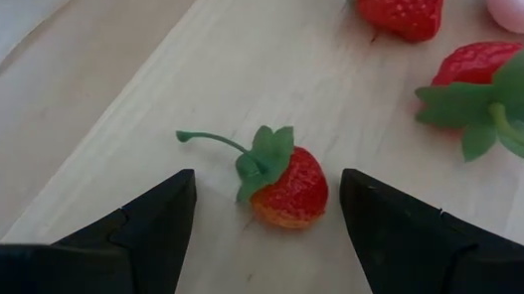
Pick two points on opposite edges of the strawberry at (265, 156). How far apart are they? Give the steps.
Actual span ≈ 2.3 cm
Opposite edges: (241, 181), (292, 130)
Span in the image = √((292 - 241)² + (181 - 130)²) = 72 px
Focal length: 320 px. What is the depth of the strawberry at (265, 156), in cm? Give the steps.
Depth = focal length · actual span / span in the image = 320 · 2.3 / 72 = 10.2 cm
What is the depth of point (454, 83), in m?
0.10
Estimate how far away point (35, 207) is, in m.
0.11
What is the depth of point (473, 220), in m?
0.11
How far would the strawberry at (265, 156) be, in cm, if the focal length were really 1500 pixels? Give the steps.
Depth = focal length · actual span / span in the image = 1500 · 2.3 / 72 = 47.9 cm
